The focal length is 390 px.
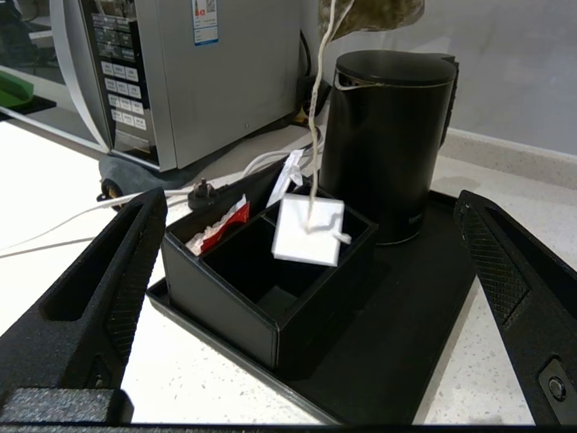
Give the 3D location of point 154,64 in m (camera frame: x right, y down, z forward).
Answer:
(-0.157, -0.179, 0.455)

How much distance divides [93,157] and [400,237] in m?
0.485

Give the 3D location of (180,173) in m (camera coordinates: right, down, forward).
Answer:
(-0.156, -0.061, 0.556)

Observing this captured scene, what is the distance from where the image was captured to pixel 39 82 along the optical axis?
601 mm

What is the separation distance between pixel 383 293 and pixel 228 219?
0.543ft

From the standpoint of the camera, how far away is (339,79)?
38.3cm

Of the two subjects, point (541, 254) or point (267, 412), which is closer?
point (541, 254)

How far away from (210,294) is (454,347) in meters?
0.212

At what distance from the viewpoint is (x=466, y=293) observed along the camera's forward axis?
0.371 meters

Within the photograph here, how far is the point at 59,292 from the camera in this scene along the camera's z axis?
8.5 cm

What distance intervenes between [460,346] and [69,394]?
1.105ft

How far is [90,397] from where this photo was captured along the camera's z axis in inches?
2.48

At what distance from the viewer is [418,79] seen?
36.0cm

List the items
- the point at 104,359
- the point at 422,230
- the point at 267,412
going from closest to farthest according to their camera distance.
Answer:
the point at 104,359, the point at 267,412, the point at 422,230

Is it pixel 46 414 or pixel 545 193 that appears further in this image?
pixel 545 193

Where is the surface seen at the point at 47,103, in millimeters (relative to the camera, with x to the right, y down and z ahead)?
(-388, -182, 616)

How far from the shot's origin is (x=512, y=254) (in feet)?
0.341

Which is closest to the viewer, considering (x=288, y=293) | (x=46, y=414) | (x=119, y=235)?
(x=46, y=414)

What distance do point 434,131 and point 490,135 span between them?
0.961 feet

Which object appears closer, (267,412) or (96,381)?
(96,381)

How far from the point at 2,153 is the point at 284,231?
1.778 ft

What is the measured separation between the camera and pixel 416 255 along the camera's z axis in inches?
16.46

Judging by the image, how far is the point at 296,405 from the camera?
286 millimetres
